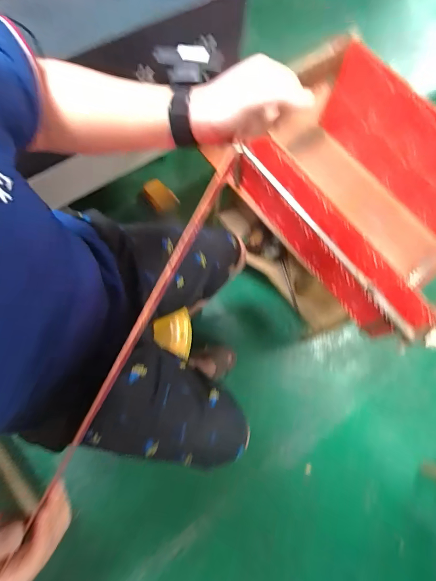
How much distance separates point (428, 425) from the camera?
1207 millimetres

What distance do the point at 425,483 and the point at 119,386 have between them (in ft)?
4.123

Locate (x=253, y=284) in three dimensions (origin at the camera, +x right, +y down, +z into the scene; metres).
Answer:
(0.145, -0.024, 1.218)

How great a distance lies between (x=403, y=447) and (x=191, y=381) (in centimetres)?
108.6

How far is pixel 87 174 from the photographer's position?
84.6cm

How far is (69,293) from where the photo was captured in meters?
0.388

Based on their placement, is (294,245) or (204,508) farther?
(204,508)

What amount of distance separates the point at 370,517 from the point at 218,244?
1146 millimetres

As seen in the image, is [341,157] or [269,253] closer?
[341,157]

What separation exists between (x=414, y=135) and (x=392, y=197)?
6.38 inches

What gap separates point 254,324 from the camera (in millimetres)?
1184

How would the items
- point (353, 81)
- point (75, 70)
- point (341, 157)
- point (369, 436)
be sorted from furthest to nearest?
point (369, 436)
point (341, 157)
point (353, 81)
point (75, 70)

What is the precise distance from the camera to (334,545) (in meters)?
1.022

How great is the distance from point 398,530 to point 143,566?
2.866 feet

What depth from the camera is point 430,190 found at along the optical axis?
0.706 m

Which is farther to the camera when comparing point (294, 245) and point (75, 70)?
point (294, 245)

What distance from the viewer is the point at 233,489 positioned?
3.584ft

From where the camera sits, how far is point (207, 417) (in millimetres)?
573

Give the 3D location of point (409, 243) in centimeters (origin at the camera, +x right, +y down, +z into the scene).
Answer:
(51.7, -12.6, 80.3)

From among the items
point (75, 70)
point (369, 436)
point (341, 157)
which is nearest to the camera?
point (75, 70)

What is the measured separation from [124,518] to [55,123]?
4.005 feet

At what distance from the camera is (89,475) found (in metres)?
1.114

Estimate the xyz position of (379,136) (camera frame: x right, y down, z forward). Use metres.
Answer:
(0.401, -0.383, 0.738)
